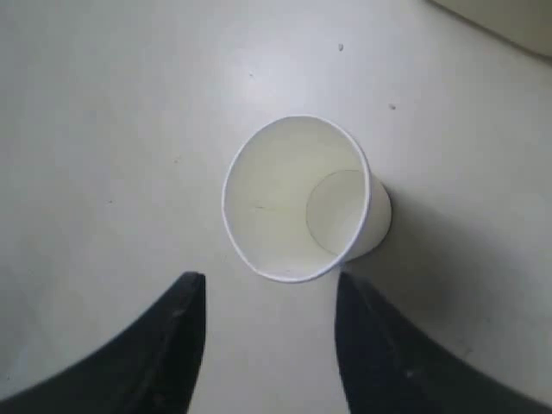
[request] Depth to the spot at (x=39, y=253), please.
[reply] Roughly 15.8 in from the viewpoint.
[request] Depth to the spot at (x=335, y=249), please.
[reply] Roughly 10.5 in from the viewpoint.
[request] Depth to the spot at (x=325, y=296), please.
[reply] Roughly 10.4 in from the viewpoint.
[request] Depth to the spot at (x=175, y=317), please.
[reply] Roughly 3.5 in from the viewpoint.
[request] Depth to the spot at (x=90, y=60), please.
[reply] Roughly 16.3 in from the viewpoint.
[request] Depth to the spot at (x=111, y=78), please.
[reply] Roughly 15.5 in from the viewpoint.
